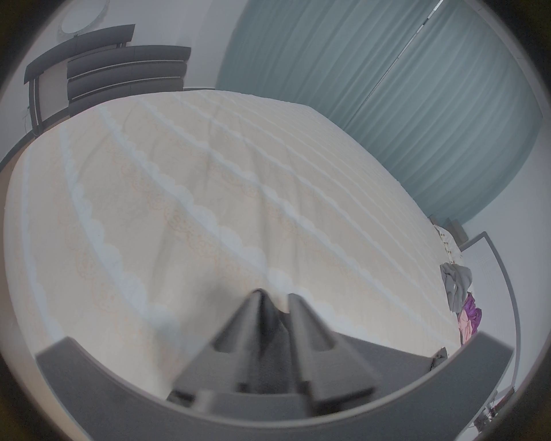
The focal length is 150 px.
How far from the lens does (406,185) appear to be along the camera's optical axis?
114.9 centimetres

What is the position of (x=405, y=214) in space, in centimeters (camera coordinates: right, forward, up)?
(50.5, 46.2, 2.4)

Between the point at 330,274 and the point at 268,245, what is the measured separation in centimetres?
7.6

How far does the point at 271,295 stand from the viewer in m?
0.111

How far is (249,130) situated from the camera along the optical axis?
0.834ft

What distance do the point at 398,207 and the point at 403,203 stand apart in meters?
0.171

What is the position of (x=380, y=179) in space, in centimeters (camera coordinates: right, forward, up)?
(44.9, 54.1, 17.5)

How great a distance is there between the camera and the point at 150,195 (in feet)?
0.356

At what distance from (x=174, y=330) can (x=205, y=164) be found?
0.161m

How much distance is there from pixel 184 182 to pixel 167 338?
5.20 inches

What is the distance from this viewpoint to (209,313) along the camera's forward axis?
85 mm

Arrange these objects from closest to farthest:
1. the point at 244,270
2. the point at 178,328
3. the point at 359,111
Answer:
the point at 178,328 → the point at 244,270 → the point at 359,111

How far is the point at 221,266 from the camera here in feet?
0.351

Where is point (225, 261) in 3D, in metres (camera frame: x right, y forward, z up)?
(-0.039, 0.111, -0.032)

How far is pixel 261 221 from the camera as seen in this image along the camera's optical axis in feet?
0.483

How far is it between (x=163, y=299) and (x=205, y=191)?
0.332ft

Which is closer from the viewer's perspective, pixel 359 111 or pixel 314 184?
pixel 314 184

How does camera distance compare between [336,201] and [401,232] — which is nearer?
[336,201]

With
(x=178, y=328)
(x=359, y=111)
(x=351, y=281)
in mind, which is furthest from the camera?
(x=359, y=111)

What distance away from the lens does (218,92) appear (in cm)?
34.1

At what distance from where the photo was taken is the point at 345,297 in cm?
14.1

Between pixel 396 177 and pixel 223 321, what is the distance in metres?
1.704

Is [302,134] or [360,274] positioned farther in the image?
[302,134]
